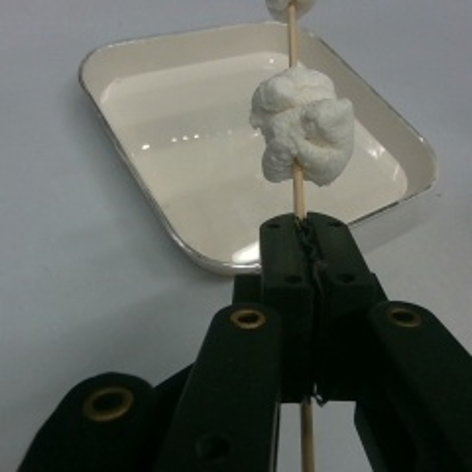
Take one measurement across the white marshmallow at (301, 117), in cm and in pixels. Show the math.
Actual span ≈ 2.3 cm
Endpoints: (301, 67), (301, 166)
Apparent span = 166 - 67 = 99 px
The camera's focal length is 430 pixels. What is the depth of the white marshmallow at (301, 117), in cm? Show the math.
Depth = focal length · actual span / apparent span = 430 · 2.3 / 99 = 10.0 cm
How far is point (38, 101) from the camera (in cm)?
21.7
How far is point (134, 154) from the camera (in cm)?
20.8
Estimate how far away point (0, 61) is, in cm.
22.7
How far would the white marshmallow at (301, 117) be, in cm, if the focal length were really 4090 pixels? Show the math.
Depth = focal length · actual span / apparent span = 4090 · 2.3 / 99 = 95.0 cm
